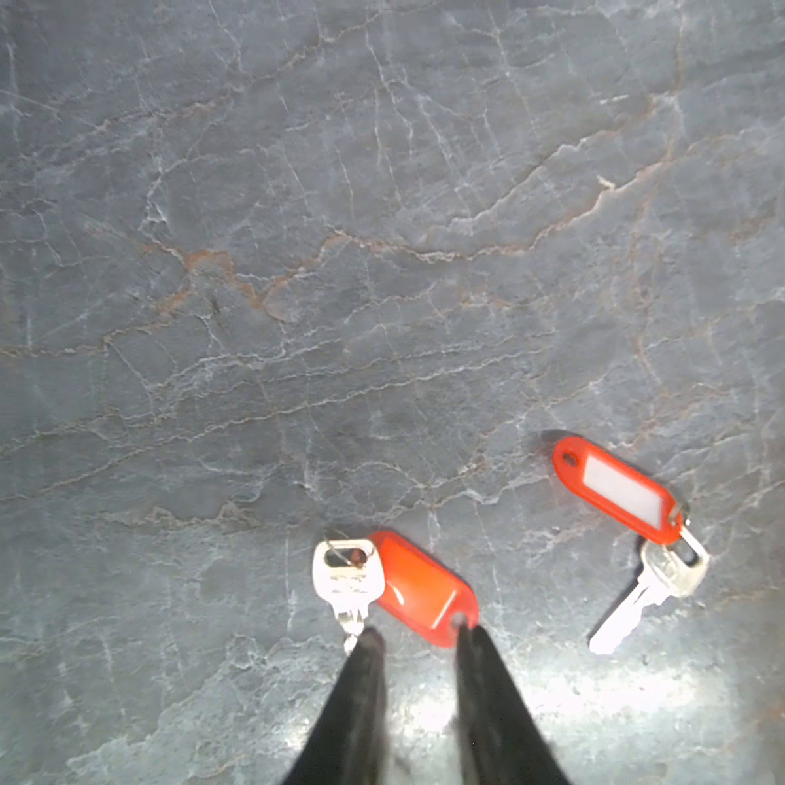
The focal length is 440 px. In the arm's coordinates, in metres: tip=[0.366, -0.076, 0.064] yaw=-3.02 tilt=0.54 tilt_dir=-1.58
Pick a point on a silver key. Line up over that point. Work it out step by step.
Silver key: pixel (348, 574)
Where the gripper would land: (407, 562)
Error right in the picture: about -0.020 m
Error up in the picture: about -0.003 m
Picture right, in the arm's axes = (cos(yaw), sin(yaw)) = (cos(-3.02), sin(-3.02)) = (-0.993, -0.121)
Picture up, in the arm's axes = (-sin(yaw), cos(yaw)) = (0.121, -0.993)
Move = error right * picture right + error up * picture up = -0.020 * (-0.993, -0.121) + (-0.003) * (0.121, -0.993) = (0.019, 0.005) m
Target = tip + move = (0.366, -0.076) + (0.019, 0.005) = (0.385, -0.071) m
Length of the move = sqrt(0.019^2 + 0.005^2) = 0.01965 m
Lined up to begin with (within 0.02 m)? 0.01965 < 0.02, so yes
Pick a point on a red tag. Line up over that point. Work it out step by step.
Red tag: pixel (596, 475)
Where the gripper would land: (407, 562)
Error right in the picture: about 0.065 m
Error up in the picture: about 0.028 m
Picture right, in the arm's axes = (cos(yaw), sin(yaw)) = (cos(-3.02), sin(-3.02)) = (-0.993, -0.121)
Picture up, in the arm's axes = (-sin(yaw), cos(yaw)) = (0.121, -0.993)
Move = error right * picture right + error up * picture up = 0.065 * (-0.993, -0.121) + 0.028 * (0.121, -0.993) = (-0.061, -0.036) m
Target = tip + move = (0.366, -0.076) + (-0.061, -0.036) = (0.305, -0.112) m
Length of the move = sqrt((-0.061)^2 + (-0.036)^2) = 0.071 m
Lined up to begin with (within 0.02 m)? 0.071 >= 0.02, so no
